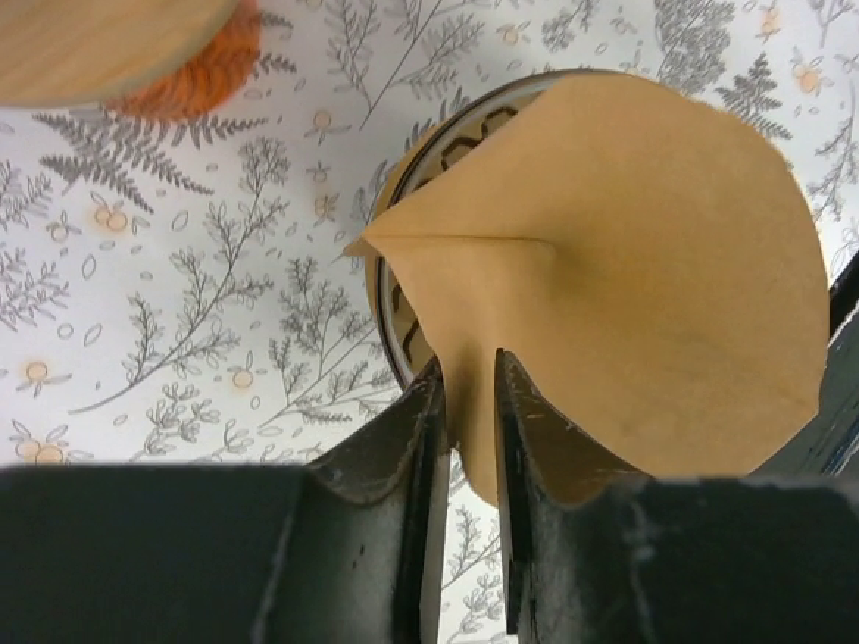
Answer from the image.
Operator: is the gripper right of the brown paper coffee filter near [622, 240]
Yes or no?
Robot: no
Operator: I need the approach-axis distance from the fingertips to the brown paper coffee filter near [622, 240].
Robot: 3.9 cm
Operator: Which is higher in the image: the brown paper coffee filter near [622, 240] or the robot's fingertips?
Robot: the brown paper coffee filter near [622, 240]
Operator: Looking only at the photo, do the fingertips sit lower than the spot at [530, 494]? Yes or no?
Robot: no
